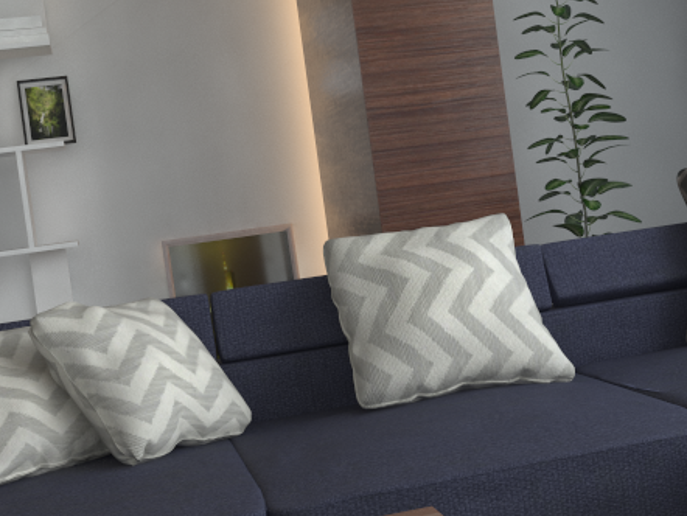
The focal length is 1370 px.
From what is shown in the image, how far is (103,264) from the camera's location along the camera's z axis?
5.28 meters

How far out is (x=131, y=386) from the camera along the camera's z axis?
9.28ft

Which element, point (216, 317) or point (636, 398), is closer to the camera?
point (636, 398)

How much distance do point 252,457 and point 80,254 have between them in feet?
8.67

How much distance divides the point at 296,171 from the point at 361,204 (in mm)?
898

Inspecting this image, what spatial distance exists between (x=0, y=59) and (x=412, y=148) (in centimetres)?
177

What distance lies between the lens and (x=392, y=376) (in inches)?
118

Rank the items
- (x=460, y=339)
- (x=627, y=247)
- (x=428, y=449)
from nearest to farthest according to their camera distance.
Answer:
(x=428, y=449) < (x=460, y=339) < (x=627, y=247)

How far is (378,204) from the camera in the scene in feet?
14.0

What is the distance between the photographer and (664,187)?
5.54 m

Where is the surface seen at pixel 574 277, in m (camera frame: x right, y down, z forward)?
(0.57, 0.05, 3.39)

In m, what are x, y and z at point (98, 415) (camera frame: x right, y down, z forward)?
(-0.48, 0.31, 2.81)

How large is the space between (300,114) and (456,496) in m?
3.19

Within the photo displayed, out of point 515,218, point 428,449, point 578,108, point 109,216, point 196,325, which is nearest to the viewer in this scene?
point 428,449

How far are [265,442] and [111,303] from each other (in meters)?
2.49

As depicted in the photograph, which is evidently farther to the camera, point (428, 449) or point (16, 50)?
point (16, 50)

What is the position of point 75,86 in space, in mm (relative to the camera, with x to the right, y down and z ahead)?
(-1001, -648, 5245)

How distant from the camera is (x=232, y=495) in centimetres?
246

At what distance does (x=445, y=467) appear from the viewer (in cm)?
243

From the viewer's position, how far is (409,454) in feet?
8.27

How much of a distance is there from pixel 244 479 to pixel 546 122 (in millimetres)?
3176

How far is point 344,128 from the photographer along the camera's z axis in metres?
4.65

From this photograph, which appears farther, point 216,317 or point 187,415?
point 216,317
